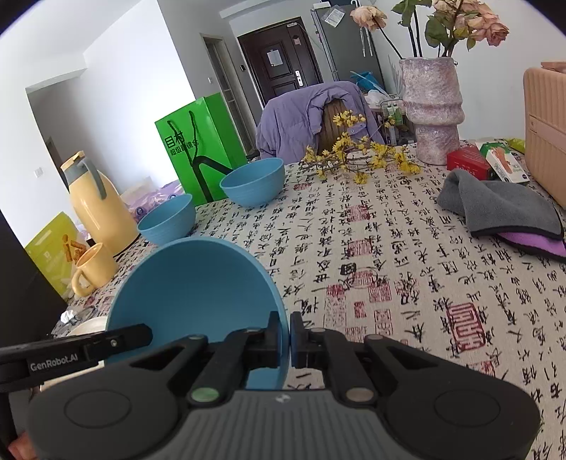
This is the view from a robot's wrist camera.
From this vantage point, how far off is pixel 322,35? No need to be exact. It's about 2.11 m away.
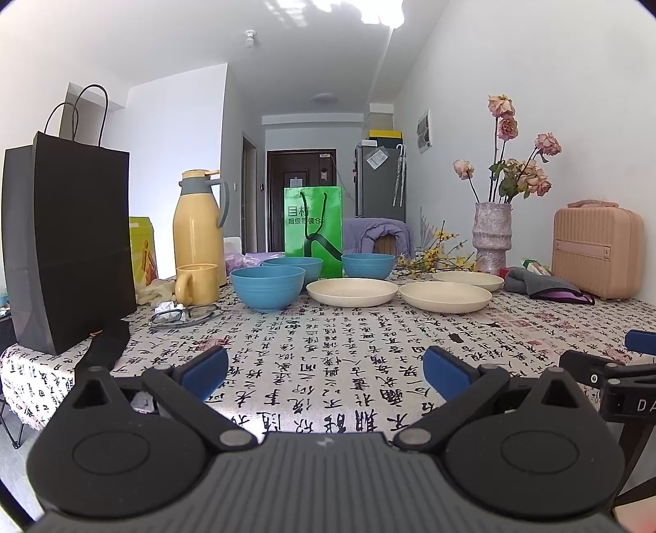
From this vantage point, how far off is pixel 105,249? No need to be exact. It's about 0.45 m away.
